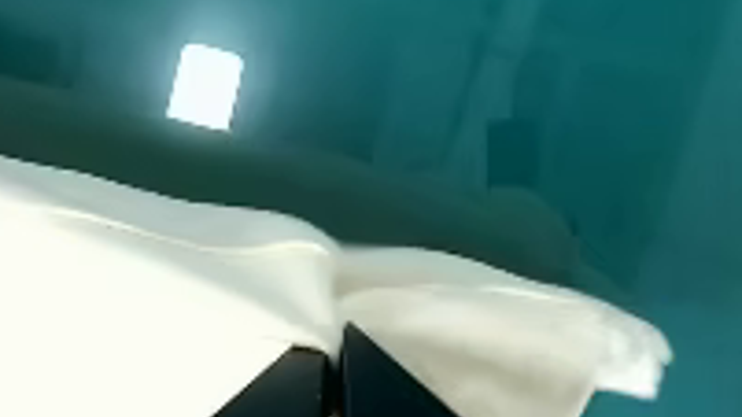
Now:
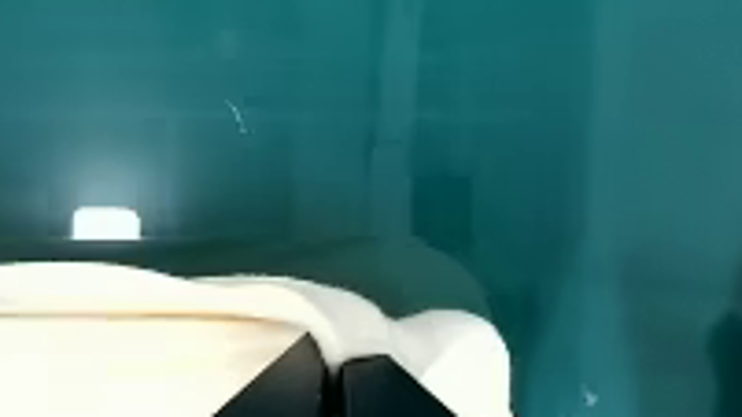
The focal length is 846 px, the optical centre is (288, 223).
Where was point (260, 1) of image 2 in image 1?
out of view
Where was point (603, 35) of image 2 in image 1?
out of view
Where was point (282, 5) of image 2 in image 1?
out of view
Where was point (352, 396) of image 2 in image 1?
on the gripper
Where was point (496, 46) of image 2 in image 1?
out of view
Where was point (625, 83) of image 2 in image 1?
out of view
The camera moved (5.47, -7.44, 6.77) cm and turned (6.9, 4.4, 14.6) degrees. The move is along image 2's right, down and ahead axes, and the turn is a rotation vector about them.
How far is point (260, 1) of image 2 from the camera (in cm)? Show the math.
Same point in image 1: out of view, so can't triangulate
Depth by eye ≈ 24.2 cm
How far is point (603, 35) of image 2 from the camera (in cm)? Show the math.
Same point in image 1: out of view, so can't triangulate
Depth by eye ≈ 24.0 cm
